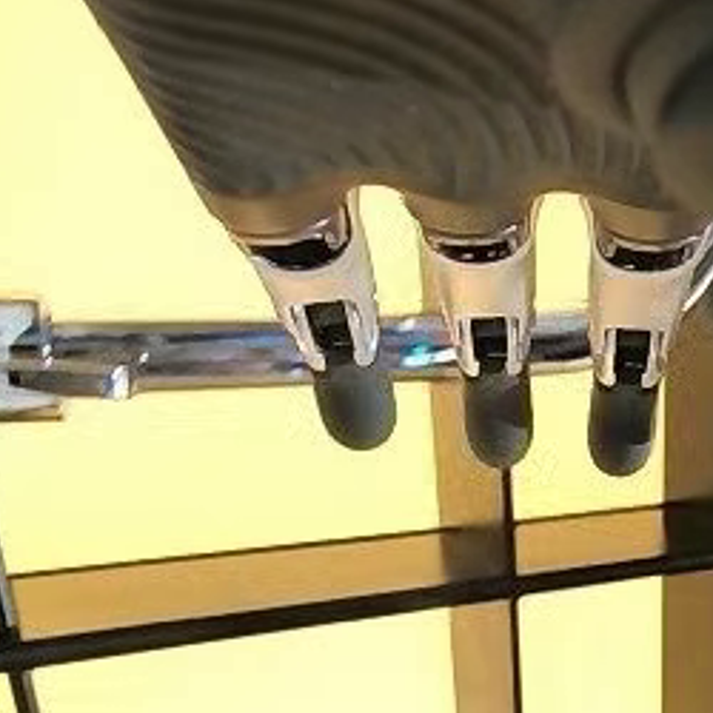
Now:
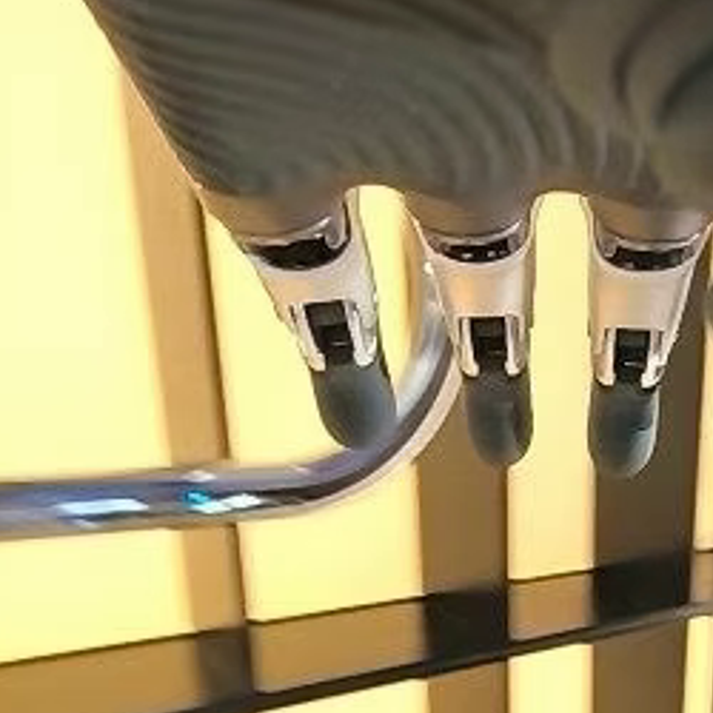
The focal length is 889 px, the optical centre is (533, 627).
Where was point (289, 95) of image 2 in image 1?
on the gripper
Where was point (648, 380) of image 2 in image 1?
on the gripper
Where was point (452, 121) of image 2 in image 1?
on the gripper
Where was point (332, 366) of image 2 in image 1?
on the gripper
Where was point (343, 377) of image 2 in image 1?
on the gripper
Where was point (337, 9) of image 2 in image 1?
on the gripper
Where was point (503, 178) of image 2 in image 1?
on the gripper
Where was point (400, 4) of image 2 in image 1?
on the gripper
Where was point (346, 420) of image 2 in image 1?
on the gripper
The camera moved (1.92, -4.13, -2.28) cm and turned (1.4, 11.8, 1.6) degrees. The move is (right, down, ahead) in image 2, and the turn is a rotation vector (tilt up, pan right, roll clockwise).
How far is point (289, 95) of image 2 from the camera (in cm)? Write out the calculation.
Match in image 1: it moves with the camera, so can't triangulate
Depth by eye ≈ 7.7 cm
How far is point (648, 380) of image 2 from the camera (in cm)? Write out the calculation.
Match in image 1: it moves with the camera, so can't triangulate
Depth by eye ≈ 18.3 cm
